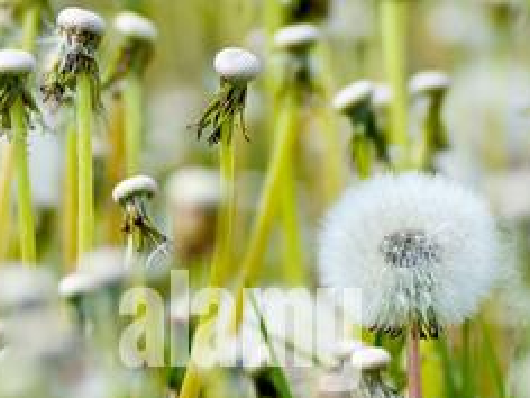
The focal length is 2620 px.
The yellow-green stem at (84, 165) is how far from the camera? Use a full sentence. The camera is separated from the yellow-green stem at (84, 165) by 63.7 cm.
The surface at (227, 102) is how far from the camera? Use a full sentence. The camera is separated from the surface at (227, 102) by 62.0 cm.
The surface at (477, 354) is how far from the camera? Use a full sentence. The camera is separated from the surface at (477, 354) by 78.5 cm.
